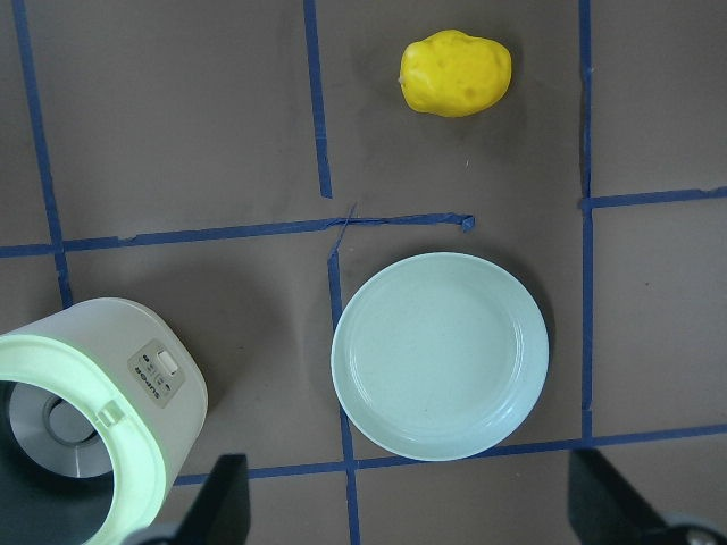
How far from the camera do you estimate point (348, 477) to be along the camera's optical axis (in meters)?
0.525

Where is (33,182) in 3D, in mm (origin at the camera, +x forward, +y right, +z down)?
(462, -298, -77)

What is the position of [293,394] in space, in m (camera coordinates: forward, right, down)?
(0.507, -0.074, 0.122)

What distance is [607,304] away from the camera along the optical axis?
0.504 meters

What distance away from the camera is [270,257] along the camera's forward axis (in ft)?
1.585

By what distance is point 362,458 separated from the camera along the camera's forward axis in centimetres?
52.2

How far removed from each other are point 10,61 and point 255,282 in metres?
0.277

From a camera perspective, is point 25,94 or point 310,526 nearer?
point 25,94

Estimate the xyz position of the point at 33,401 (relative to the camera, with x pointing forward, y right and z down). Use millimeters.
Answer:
(433, -279, 110)

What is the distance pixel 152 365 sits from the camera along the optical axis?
0.399 meters

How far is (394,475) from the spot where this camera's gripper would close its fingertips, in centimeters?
39.5

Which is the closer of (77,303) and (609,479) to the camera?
(609,479)

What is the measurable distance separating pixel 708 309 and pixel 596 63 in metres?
0.260

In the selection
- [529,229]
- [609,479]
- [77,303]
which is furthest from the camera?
[529,229]

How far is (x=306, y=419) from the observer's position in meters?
0.512

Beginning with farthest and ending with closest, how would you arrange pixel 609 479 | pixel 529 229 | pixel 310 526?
pixel 310 526 > pixel 529 229 > pixel 609 479

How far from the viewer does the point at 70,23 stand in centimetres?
44.0

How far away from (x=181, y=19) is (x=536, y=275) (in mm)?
388

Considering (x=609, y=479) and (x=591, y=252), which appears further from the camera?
(x=591, y=252)

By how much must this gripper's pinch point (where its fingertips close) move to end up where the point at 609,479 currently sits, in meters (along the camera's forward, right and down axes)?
(-0.034, 0.047, -0.009)

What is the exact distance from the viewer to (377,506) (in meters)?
0.532

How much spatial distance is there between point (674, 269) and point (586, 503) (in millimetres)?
438

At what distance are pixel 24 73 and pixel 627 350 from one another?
0.604 metres

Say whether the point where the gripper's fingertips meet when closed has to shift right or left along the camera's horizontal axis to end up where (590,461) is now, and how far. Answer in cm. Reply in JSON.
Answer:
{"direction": "right", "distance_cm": 4.6}

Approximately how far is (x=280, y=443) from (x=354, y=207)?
0.243 m

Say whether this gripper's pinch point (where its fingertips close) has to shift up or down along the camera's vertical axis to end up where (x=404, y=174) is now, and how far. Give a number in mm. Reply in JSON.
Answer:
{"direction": "up", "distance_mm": 146}

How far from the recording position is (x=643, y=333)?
1.674 ft
